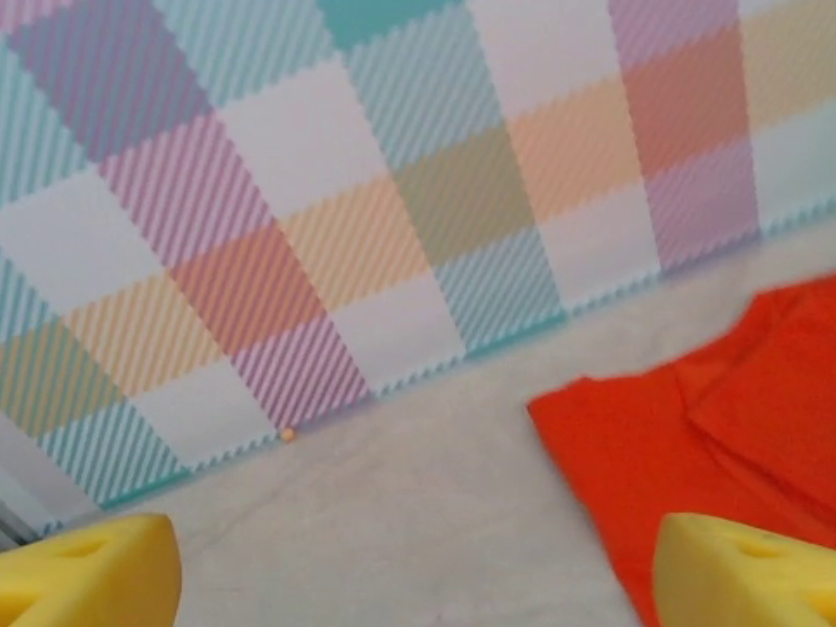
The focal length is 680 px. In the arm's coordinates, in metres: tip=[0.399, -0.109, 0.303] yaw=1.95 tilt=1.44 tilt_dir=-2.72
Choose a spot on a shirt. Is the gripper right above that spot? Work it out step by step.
Shirt: pixel (769, 433)
Going straight down, the gripper lands: below the picture
Offset right in the picture ≈ 0.125 m
Offset up in the picture ≈ 0.220 m
Picture right, in the arm's axes = (cos(yaw), sin(yaw)) = (cos(1.95), sin(1.95)) = (-0.370, 0.929)
Picture up, in the arm's axes = (-sin(yaw), cos(yaw)) = (-0.929, -0.370)
Move = offset right × picture right + offset up × picture up = 0.125 × (-0.370, 0.929) + 0.220 × (-0.929, -0.370) = (-0.251, 0.035) m
New position = tip + move = (0.399, -0.109) + (-0.251, 0.035) = (0.148, -0.074) m
Length of the move = √((-0.251)² + 0.035²) = 0.253 m
Lined up (within 0.02 m)? 0.253 ≥ 0.02, so no
